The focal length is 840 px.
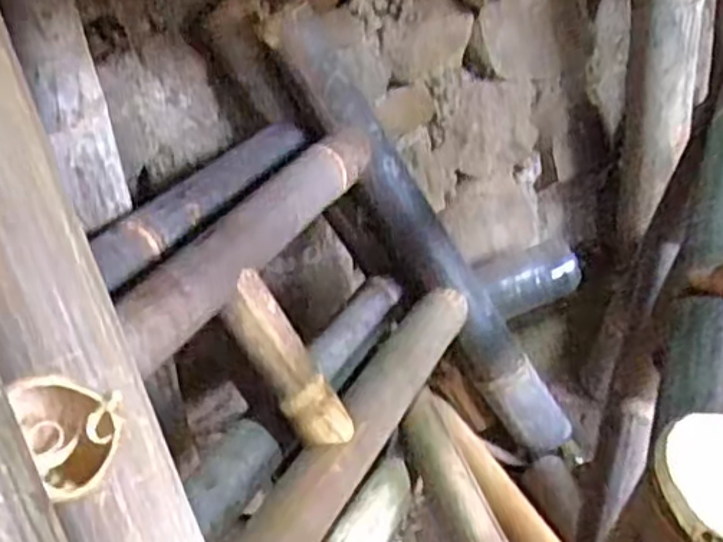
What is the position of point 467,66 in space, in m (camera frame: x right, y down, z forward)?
(0.153, -0.293, 1.198)

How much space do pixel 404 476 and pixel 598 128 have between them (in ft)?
2.210

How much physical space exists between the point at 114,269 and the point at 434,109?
1.994ft

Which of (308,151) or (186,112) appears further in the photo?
(186,112)

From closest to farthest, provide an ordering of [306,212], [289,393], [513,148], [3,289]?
[3,289] < [289,393] < [306,212] < [513,148]

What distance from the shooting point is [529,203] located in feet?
4.348

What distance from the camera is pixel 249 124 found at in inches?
40.70

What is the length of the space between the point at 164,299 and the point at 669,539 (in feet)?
1.381

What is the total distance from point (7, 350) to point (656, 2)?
1.043m

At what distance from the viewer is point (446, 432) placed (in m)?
0.973

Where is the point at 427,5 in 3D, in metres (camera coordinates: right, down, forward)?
(0.090, -0.363, 1.137)

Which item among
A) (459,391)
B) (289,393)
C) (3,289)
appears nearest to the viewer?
(3,289)

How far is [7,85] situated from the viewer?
35.2cm

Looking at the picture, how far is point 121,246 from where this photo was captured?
0.724 meters

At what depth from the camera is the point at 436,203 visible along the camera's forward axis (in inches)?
48.30

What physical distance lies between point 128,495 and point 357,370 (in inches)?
20.37

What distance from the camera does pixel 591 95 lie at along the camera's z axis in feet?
4.308

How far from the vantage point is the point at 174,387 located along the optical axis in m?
0.934

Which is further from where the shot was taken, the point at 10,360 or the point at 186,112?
the point at 186,112

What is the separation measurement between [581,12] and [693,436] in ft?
3.318

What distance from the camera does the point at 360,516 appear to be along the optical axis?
91.5cm

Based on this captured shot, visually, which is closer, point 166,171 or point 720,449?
point 720,449

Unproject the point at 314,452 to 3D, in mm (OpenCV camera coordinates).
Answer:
(-43, 164, 757)
